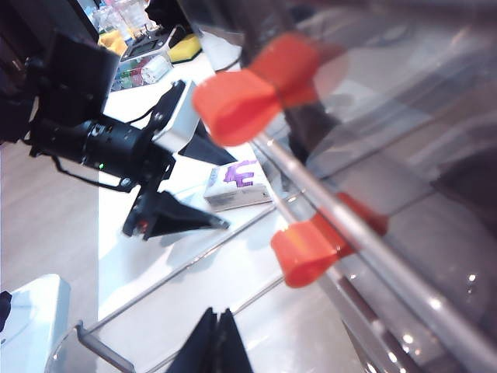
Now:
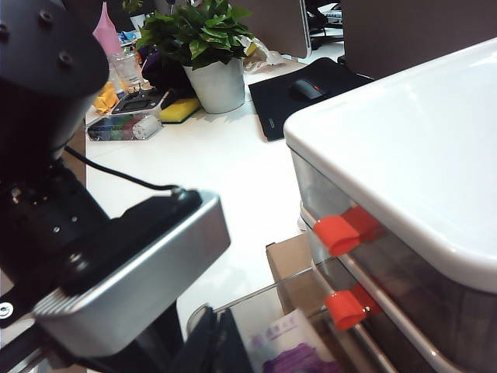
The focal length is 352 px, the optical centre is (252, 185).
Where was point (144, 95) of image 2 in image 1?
[151, 36]
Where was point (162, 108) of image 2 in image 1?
[170, 46]
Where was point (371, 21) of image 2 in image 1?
out of view
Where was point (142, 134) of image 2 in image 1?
[151, 77]
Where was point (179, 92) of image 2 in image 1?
[187, 27]
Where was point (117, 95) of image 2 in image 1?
[125, 42]
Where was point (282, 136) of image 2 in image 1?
hidden
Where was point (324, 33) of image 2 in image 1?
out of view
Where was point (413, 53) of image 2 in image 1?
out of view
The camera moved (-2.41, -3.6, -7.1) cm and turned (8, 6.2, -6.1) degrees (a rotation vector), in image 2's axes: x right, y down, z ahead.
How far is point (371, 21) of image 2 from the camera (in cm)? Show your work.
Same point in image 1: out of view, so can't triangulate
Depth ~ 73.2 cm
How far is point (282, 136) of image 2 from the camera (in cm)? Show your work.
Same point in image 1: hidden, so can't triangulate
Depth ~ 74.0 cm
